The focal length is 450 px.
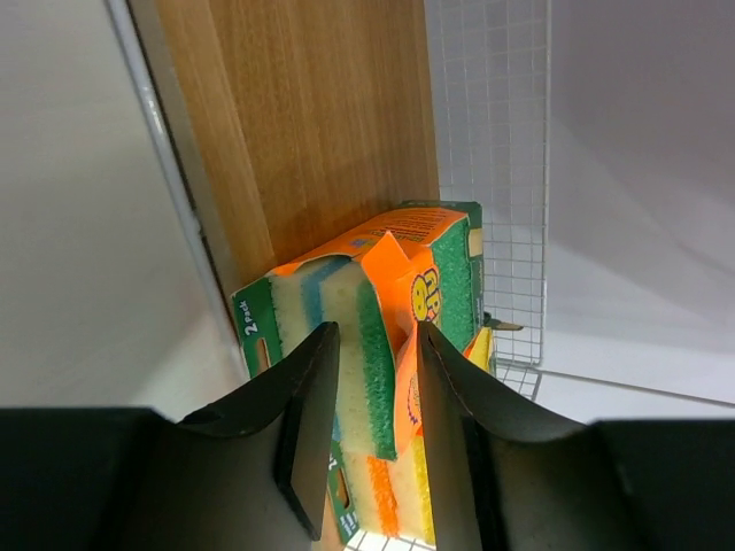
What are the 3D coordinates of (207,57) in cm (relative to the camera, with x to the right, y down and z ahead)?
(-4.8, -6.3, 12.9)

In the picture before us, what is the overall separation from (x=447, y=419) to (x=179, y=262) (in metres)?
0.104

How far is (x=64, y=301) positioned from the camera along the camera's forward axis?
11.2 cm

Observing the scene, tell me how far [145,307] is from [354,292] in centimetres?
6.2

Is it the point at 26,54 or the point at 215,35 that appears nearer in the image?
the point at 26,54

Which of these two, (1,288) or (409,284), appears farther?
(409,284)

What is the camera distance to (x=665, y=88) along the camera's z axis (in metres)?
0.273

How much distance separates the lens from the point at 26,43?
0.331 feet

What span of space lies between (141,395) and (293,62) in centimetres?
12.4

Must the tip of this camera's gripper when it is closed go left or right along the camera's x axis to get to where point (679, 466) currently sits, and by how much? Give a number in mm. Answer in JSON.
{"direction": "right", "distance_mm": 20}

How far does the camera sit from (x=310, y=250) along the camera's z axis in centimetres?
18.1

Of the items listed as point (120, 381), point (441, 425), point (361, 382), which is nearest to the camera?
point (441, 425)

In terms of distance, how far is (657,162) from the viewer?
0.292 metres

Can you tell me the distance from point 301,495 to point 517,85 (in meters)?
0.302

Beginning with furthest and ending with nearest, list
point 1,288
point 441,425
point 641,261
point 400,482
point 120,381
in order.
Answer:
point 641,261 > point 400,482 > point 120,381 > point 1,288 > point 441,425

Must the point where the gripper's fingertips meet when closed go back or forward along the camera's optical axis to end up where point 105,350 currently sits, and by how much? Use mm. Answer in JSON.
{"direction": "back", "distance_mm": 27}

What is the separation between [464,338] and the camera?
0.710ft

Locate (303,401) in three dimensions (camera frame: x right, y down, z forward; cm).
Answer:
(-1.3, 2.3, 8.3)

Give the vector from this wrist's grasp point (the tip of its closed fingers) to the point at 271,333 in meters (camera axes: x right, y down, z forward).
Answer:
(-0.037, 0.001, 0.009)

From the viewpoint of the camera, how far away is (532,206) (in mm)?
334

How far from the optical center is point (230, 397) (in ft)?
0.281

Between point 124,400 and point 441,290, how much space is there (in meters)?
0.115

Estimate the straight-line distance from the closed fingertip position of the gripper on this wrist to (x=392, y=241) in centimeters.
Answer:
3.1

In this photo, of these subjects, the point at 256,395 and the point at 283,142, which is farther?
the point at 283,142

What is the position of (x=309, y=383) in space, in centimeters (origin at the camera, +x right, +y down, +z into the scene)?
(-1.3, 2.2, 9.3)

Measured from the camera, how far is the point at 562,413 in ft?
1.350

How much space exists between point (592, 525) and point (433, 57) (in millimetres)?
313
